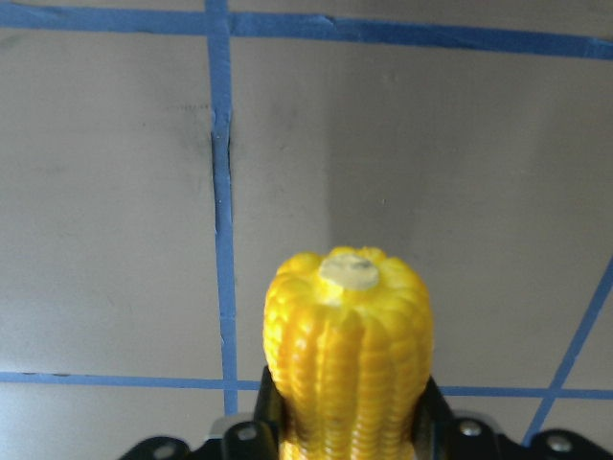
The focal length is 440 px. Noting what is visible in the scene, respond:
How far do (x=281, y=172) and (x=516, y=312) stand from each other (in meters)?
0.182

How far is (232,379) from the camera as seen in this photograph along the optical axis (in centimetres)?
31.6

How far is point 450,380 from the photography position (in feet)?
1.057

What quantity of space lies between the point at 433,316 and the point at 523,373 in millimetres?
91

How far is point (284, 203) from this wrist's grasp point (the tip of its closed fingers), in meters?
0.116

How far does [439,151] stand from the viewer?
234 mm

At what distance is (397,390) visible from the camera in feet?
0.389

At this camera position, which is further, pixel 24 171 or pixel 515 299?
pixel 515 299

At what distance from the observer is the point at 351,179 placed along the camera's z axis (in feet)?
0.790

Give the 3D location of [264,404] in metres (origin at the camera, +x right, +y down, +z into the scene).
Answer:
(-0.013, 0.051, 0.129)

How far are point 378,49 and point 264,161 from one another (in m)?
0.079

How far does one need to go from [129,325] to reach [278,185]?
0.463 feet

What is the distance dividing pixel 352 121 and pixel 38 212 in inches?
7.09

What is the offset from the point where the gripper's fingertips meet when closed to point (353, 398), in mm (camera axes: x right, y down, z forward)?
(0, -14, -43)

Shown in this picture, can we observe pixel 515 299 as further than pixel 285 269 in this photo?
Yes

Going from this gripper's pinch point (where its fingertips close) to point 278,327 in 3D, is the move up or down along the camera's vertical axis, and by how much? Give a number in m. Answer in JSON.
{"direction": "up", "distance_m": 0.032}

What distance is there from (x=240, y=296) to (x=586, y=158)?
0.698 feet

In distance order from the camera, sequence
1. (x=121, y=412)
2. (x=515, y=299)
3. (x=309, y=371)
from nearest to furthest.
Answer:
(x=309, y=371) < (x=515, y=299) < (x=121, y=412)

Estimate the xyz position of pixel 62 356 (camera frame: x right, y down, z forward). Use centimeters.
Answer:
(-17.0, 8.7, 30.3)

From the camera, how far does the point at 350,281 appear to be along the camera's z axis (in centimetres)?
11.6

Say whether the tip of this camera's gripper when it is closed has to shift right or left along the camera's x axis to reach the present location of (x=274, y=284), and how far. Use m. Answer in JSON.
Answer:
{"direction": "left", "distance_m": 0.022}

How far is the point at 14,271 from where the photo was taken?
26.6cm

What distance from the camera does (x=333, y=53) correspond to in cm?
20.8

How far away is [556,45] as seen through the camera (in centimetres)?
20.8

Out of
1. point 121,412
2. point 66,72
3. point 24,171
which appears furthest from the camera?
point 121,412

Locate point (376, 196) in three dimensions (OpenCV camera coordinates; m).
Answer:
(0.037, -0.018, 0.246)

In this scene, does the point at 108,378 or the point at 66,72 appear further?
the point at 108,378
